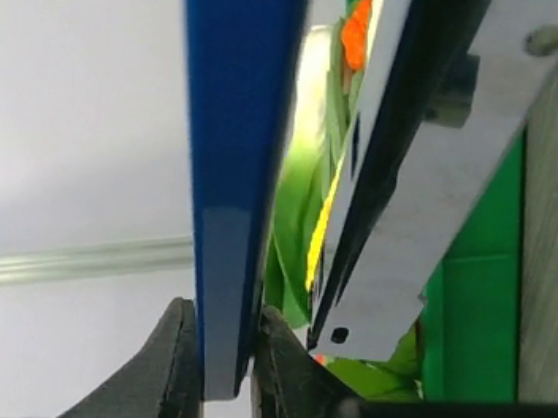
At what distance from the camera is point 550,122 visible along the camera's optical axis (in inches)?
12.92

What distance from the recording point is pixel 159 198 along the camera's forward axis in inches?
28.31

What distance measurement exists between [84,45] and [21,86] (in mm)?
83

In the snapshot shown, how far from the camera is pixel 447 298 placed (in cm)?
37.5

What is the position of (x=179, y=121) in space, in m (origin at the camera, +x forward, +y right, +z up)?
(0.679, -0.109, 0.095)

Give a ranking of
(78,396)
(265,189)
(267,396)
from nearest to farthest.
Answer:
(265,189) → (267,396) → (78,396)

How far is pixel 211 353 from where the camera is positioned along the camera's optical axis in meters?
0.10

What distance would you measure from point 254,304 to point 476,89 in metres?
0.04

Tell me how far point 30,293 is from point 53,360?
0.330 feet

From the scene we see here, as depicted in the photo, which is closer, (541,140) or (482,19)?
(482,19)

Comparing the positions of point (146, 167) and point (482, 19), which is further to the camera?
point (146, 167)

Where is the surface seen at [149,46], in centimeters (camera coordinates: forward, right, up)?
(64.2, -13.4, 16.7)

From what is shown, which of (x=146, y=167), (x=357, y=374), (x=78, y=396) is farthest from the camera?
(x=146, y=167)

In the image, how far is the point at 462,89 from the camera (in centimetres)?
8.6

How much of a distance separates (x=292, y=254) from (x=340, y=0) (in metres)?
0.28

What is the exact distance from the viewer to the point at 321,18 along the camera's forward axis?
2.011ft

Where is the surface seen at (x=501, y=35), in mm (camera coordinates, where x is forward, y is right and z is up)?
(76, 26, 21)

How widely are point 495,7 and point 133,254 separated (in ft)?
2.29

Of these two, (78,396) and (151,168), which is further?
(151,168)

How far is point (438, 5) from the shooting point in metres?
0.07

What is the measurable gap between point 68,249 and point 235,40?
727 millimetres

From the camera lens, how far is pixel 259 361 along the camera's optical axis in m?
0.10

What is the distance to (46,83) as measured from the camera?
0.65 meters
